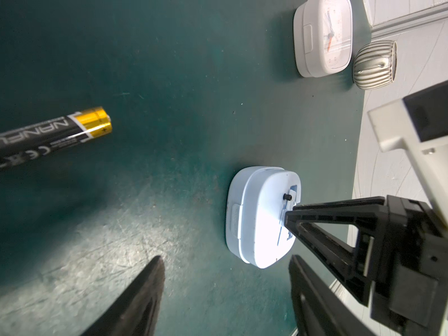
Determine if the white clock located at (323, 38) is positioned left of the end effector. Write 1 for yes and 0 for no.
0

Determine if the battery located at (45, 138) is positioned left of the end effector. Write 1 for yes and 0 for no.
1

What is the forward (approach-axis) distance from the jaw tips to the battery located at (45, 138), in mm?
17 millimeters

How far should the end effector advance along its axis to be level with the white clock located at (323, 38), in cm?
20.6 centimeters

